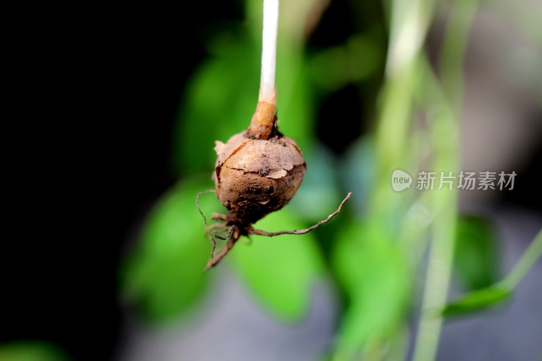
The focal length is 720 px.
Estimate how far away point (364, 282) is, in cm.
15.7
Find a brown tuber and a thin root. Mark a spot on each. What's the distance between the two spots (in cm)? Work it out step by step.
Brown tuber: at (255, 179), depth ≈ 10.4 cm
Thin root: at (299, 231), depth ≈ 11.1 cm
Offset across the image ≈ 1.1 cm
Depth offset = 11.1 − 10.4 = 0.7 cm
Total distance = √(offset across the image² + depth offset²) = √(1.1² + 0.7²) = 1.3 cm
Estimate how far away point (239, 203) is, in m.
0.107
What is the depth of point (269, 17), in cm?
10.0
